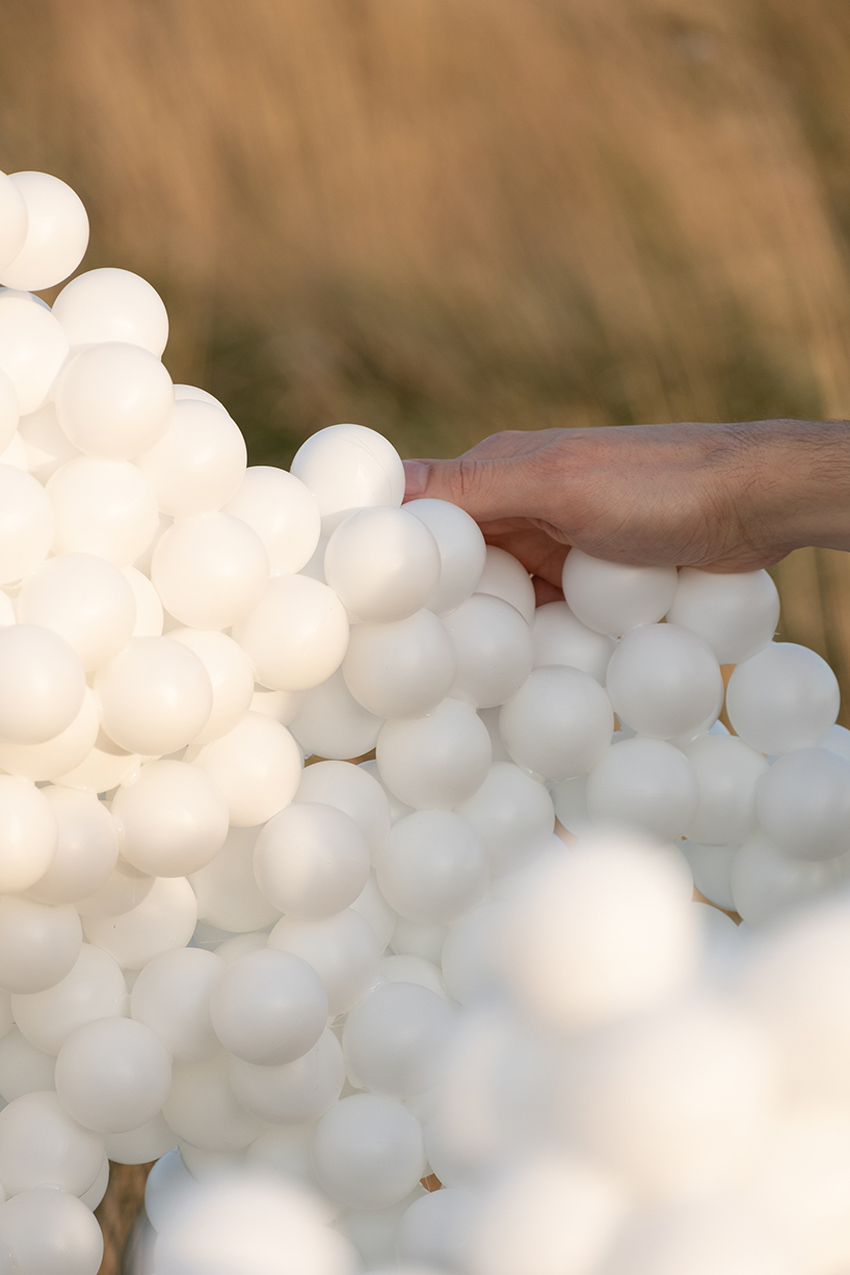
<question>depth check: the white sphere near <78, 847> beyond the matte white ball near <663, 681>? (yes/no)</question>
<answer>no</answer>
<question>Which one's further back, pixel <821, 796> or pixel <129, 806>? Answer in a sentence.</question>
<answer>Pixel <821, 796> is more distant.</answer>
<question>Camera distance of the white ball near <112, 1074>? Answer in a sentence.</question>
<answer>Its depth is about 31.3 in.</answer>
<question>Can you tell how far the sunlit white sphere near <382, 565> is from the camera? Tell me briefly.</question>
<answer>Roughly 33.7 in from the viewpoint.</answer>
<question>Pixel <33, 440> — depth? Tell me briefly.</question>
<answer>Estimated at 32.8 in.</answer>
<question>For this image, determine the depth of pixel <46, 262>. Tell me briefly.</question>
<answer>32.6 in from the camera.</answer>
